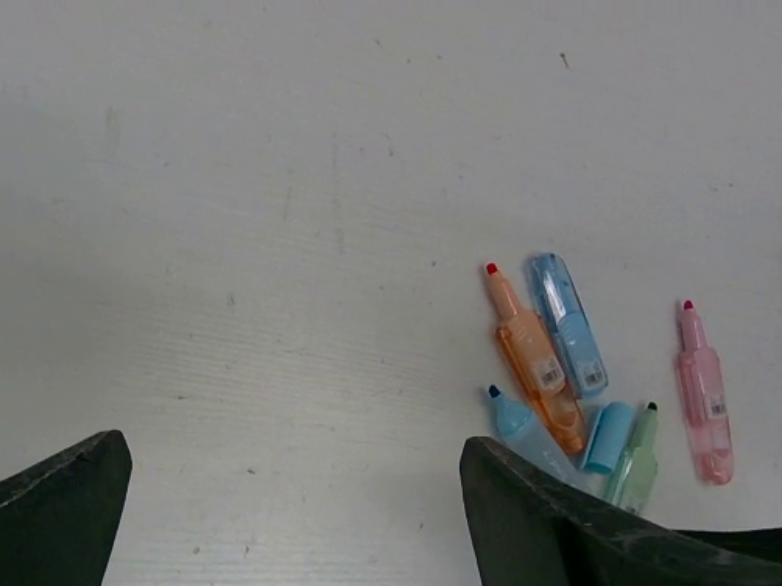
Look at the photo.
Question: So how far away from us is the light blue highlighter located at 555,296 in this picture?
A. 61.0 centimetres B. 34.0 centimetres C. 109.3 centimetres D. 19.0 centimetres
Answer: B.

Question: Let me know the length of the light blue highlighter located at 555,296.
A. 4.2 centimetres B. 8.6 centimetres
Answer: B.

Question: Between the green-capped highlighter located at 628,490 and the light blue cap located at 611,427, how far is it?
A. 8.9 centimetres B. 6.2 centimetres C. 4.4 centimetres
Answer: C.

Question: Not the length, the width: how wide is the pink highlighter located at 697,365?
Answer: 2.4 centimetres

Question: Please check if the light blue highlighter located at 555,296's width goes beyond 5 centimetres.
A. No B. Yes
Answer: A.

